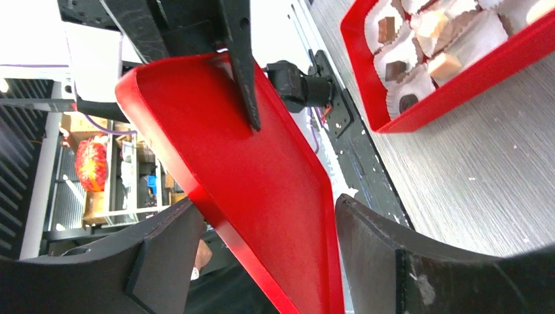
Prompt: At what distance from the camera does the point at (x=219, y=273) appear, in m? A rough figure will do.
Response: 1.08 meters.

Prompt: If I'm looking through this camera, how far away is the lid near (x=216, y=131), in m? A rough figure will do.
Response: 0.17 meters.

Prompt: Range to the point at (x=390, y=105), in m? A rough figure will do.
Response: 0.42 meters.

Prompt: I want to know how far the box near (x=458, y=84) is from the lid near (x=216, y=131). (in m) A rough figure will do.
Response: 0.26 meters.

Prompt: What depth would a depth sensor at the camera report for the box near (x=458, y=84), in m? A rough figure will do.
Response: 0.29 meters.

